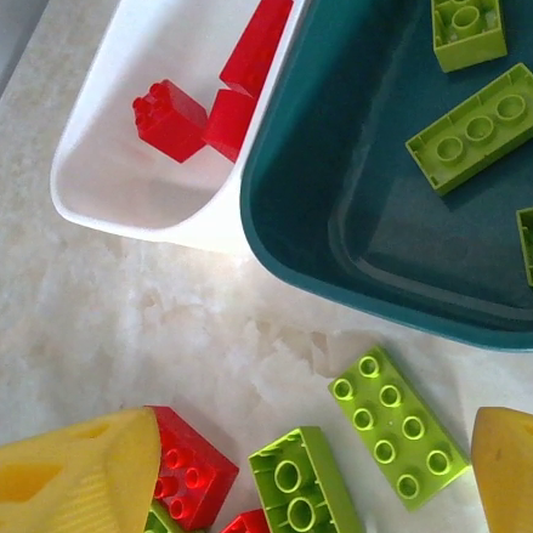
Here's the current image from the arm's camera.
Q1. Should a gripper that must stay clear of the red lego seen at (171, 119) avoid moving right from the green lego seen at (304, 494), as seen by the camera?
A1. no

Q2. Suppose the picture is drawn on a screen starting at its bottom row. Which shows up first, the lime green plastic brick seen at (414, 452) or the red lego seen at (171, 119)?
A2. the lime green plastic brick

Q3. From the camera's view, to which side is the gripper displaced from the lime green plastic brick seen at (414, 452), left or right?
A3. left

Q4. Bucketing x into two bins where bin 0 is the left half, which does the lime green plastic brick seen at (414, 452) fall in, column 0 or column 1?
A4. column 1

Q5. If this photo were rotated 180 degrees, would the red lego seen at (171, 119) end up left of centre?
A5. no

